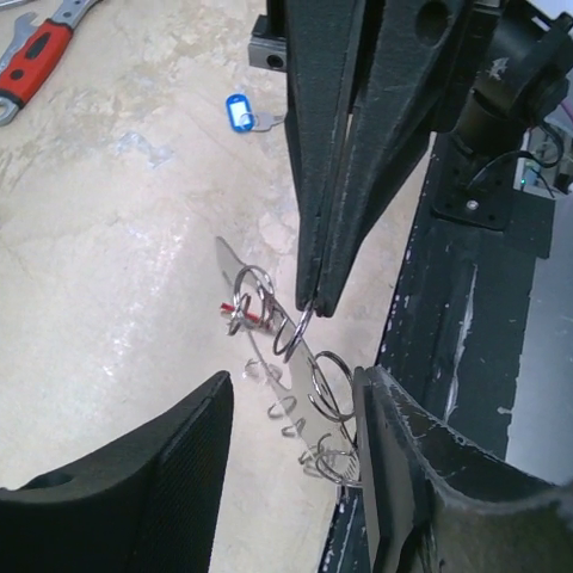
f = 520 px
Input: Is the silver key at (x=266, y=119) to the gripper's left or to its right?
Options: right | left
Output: left
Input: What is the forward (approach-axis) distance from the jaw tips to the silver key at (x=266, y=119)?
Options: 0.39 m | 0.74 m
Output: 0.39 m
